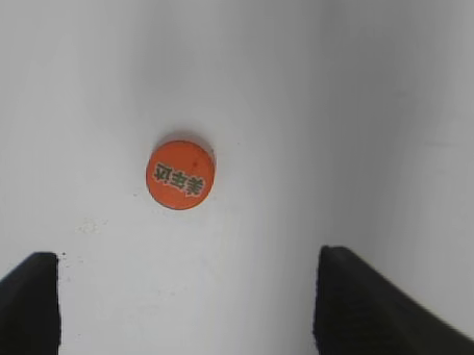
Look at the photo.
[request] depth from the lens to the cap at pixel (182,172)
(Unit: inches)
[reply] That's 8.2 in.
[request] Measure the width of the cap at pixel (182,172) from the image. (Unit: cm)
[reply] 2.9 cm or so.
